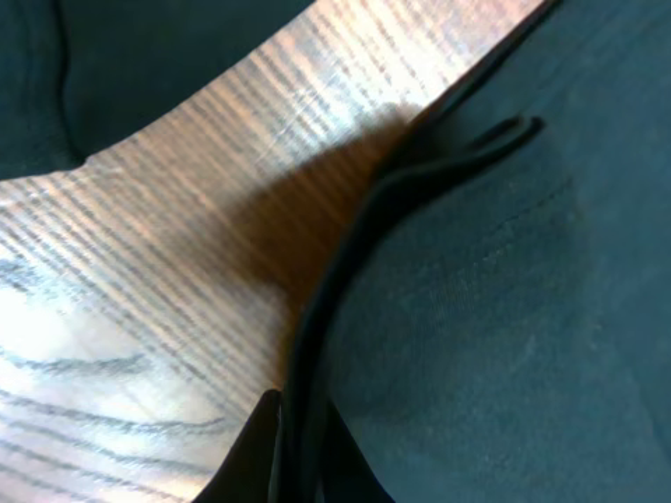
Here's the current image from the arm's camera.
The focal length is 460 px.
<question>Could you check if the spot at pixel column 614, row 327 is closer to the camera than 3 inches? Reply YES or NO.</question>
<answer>NO.</answer>
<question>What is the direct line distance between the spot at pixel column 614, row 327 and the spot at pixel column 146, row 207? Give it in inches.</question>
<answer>6.1</answer>
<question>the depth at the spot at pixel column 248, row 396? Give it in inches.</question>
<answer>5.1</answer>
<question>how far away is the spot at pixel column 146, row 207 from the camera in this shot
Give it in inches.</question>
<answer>4.3</answer>
